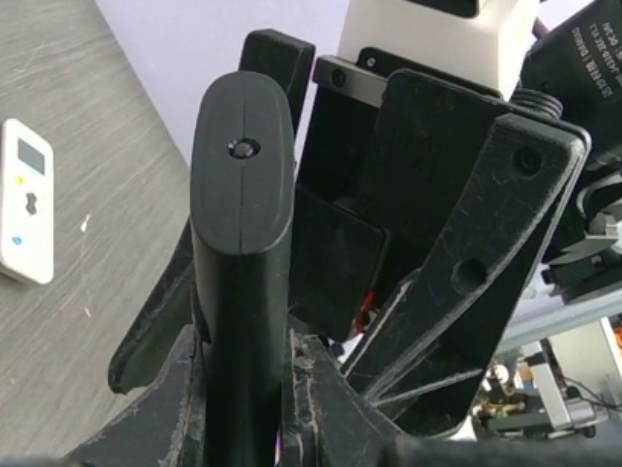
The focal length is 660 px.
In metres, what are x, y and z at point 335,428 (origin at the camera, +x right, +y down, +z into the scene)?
(0.003, 0.025, 0.085)

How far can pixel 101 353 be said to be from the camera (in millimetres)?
517

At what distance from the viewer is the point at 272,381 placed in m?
0.11

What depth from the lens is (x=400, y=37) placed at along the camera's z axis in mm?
206

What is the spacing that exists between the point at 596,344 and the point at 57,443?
85.9 centimetres

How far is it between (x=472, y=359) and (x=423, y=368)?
0.02m

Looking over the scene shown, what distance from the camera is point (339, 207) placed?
0.724 ft

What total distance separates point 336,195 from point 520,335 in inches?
27.92

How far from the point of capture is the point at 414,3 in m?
0.20

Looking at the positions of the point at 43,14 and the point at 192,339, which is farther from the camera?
the point at 43,14

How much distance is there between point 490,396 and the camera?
1523 millimetres

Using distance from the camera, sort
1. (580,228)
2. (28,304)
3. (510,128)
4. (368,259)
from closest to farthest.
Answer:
(510,128) → (368,259) → (580,228) → (28,304)

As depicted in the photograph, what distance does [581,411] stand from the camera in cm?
105.2

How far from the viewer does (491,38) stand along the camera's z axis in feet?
0.62

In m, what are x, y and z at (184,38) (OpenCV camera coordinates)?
(-0.158, -0.242, 0.816)

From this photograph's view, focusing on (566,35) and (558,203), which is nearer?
(558,203)

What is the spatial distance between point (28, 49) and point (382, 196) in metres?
0.50

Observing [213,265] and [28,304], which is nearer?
[213,265]

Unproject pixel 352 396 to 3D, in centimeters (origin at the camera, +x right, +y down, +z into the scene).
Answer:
(0.6, 2.5, 9.9)

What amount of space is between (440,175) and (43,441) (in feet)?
1.13

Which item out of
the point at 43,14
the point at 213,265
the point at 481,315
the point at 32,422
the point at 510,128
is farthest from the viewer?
the point at 43,14

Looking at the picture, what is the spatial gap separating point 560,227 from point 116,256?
0.41m

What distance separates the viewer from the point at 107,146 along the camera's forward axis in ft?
2.17
